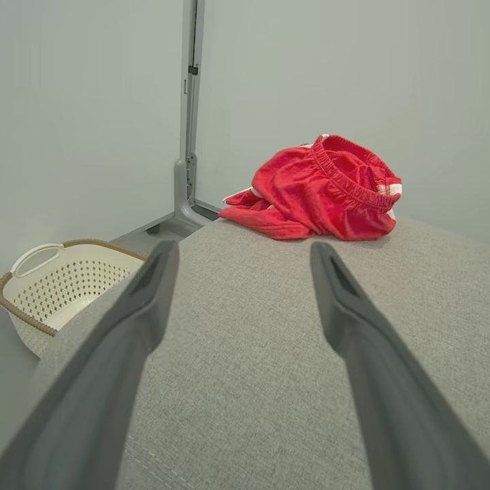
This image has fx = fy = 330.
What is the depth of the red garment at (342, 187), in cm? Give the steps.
Physical size ≈ 18.4 cm
Endpoints: (253, 186), (401, 188)
Size in pixels = √((401 − 253)² + (188 − 186)²) = 148 px
Distance = focal length × physical size / size in pixels = 330 × 18.4 / 148 = 41.0 cm
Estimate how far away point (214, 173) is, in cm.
108.2
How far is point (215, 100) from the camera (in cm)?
98.3
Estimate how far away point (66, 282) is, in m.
0.760
